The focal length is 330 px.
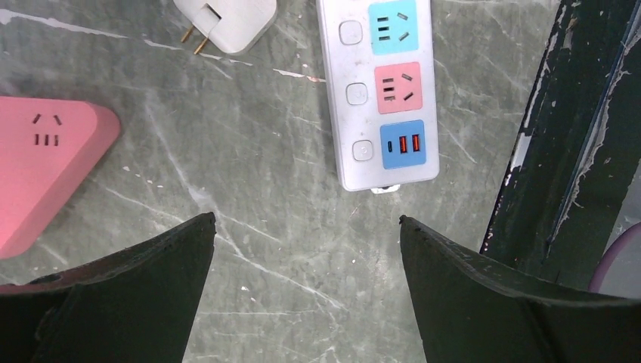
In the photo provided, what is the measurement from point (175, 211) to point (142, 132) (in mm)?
69

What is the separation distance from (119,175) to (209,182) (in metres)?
0.073

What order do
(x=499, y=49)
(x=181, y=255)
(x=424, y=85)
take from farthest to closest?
(x=499, y=49), (x=424, y=85), (x=181, y=255)

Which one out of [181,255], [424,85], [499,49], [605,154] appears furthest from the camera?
[605,154]

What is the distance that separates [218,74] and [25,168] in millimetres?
149

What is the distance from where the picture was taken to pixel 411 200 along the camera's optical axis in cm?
29.1

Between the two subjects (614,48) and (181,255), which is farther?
(614,48)

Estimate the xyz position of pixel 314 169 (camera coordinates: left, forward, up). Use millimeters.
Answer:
(5, 278, 12)

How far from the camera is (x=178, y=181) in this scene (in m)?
0.272

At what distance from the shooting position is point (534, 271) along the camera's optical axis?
0.312 metres

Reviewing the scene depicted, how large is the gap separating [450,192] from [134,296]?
0.873 feet

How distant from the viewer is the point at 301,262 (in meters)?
0.296

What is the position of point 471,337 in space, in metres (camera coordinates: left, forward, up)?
(-0.038, 0.081, -0.038)

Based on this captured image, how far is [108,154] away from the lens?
0.263 meters

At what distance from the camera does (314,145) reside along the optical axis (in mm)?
274

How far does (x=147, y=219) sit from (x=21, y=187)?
0.084 m

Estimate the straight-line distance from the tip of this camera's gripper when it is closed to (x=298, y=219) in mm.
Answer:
139

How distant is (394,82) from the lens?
9.37 inches

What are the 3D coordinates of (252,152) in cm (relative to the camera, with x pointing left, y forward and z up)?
(5.5, 27.1, 2.6)

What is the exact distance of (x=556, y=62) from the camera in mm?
273

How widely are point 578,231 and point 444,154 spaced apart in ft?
0.505

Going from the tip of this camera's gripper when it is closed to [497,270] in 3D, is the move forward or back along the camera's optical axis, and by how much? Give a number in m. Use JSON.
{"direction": "back", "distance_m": 0.063}

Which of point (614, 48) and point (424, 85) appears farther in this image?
point (614, 48)

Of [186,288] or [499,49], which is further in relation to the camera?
[499,49]

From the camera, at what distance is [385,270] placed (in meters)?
0.304

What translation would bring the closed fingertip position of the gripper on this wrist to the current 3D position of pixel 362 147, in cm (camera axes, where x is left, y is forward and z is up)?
(-3.8, 9.7, 4.4)

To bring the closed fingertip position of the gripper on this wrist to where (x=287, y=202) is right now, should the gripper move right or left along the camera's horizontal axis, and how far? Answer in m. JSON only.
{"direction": "left", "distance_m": 0.022}
